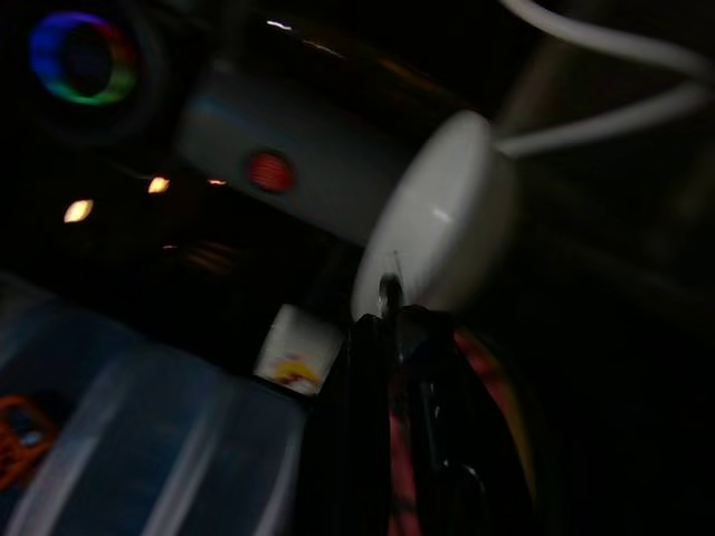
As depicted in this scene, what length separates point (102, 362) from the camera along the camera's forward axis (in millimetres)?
470

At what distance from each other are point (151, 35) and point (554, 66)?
36.4 cm

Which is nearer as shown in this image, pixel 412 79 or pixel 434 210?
pixel 434 210

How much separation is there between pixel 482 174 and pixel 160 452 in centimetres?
39.6

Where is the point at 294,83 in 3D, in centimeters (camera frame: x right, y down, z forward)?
(-6.2, -16.8, 42.0)

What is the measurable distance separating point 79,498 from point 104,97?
0.357 m

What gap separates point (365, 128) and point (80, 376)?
36.9cm

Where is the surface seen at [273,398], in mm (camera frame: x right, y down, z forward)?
(-102, 152, 529)

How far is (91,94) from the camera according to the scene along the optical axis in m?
0.399

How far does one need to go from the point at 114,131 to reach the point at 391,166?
25.2cm

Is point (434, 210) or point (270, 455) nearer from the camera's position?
point (434, 210)

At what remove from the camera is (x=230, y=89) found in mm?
394

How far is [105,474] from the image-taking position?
418mm

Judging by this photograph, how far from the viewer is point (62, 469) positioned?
0.402m

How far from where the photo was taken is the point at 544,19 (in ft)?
0.924

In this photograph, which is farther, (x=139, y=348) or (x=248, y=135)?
(x=139, y=348)

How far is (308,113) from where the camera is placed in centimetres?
41.3

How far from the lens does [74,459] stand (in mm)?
406

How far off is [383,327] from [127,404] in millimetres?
437

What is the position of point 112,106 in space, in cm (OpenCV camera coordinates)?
(-21.9, -14.0, 40.1)

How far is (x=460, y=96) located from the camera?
18.73 inches
